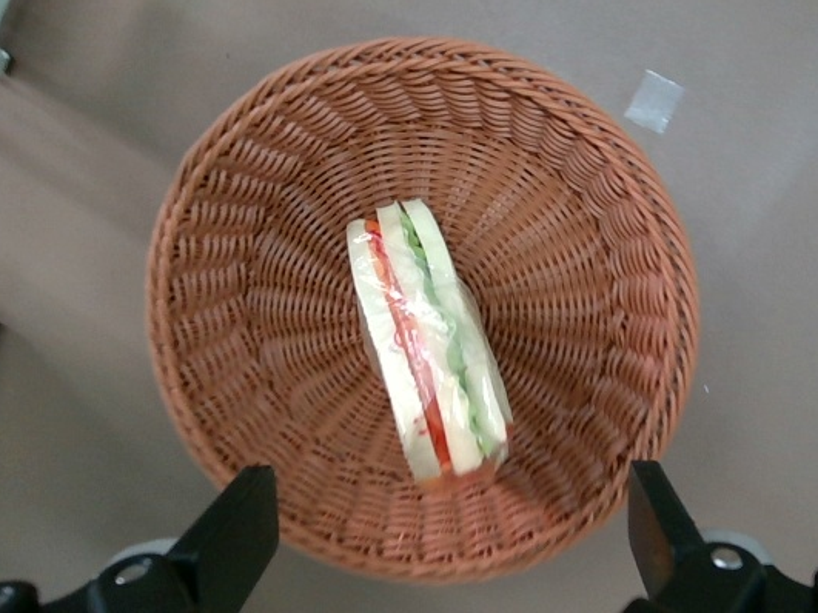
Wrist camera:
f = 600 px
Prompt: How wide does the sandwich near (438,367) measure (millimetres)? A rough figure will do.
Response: 51 mm.

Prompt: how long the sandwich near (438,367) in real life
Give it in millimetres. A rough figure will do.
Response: 138 mm.

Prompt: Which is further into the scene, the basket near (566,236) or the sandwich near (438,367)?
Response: The basket.

